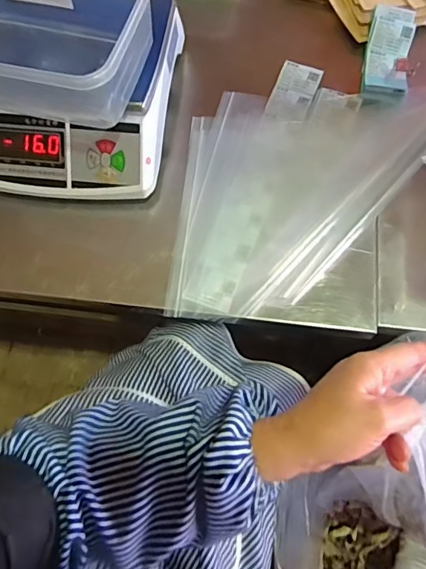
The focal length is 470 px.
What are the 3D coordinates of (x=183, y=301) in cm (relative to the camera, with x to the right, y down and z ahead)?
(-3.5, 1.9, 58.8)

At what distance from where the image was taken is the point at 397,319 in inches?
22.92

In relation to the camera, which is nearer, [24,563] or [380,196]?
[24,563]

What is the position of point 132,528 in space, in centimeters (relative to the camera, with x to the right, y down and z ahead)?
(-5.7, 17.5, 35.9)

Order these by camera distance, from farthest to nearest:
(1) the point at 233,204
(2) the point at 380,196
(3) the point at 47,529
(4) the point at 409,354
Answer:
(1) the point at 233,204, (2) the point at 380,196, (4) the point at 409,354, (3) the point at 47,529

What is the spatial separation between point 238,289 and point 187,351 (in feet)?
0.33

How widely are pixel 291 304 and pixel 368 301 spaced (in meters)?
0.10

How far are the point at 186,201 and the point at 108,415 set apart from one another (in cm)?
32.1

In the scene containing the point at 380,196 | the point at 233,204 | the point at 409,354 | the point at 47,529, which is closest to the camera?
the point at 47,529

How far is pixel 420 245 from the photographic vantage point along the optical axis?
63.0cm

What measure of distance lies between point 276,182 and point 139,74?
0.23 metres

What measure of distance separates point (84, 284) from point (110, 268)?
0.04 meters

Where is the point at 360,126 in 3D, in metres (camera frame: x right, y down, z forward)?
(0.210, -0.225, 0.640)

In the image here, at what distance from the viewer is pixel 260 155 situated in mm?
657

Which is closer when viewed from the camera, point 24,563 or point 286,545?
point 24,563

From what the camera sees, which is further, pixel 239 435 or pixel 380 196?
pixel 380 196

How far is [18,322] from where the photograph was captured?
3.902 feet

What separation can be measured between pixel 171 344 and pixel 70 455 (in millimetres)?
252

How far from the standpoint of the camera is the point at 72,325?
3.862ft

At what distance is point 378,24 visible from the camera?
0.68m

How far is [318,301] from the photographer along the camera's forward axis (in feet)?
1.94

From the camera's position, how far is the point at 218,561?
50.3 centimetres

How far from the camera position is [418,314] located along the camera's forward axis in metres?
0.58
